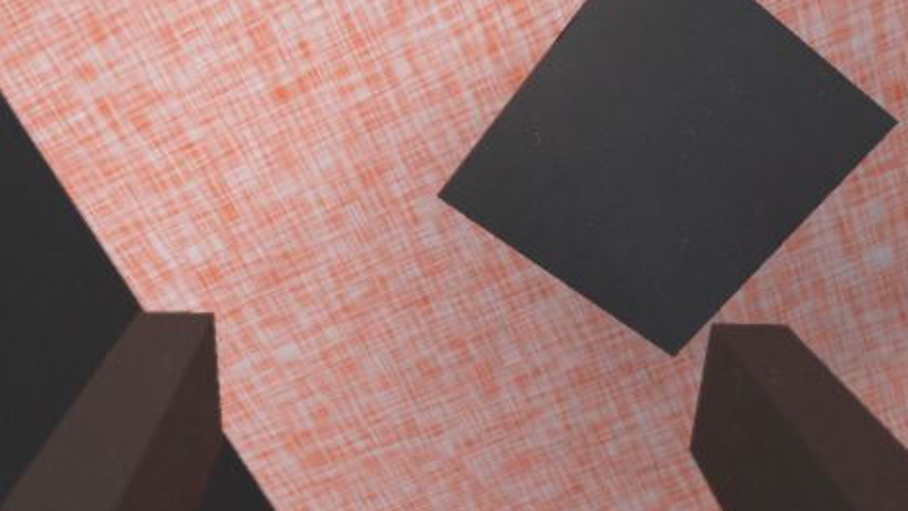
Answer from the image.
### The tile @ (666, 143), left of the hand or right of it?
right

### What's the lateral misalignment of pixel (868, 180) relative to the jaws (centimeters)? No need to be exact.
right by 15 centimeters

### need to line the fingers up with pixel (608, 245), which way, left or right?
right

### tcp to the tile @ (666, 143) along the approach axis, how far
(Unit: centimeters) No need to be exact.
15 centimeters

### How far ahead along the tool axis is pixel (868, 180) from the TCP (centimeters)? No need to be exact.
15 centimeters

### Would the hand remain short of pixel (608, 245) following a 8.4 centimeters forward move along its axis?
yes

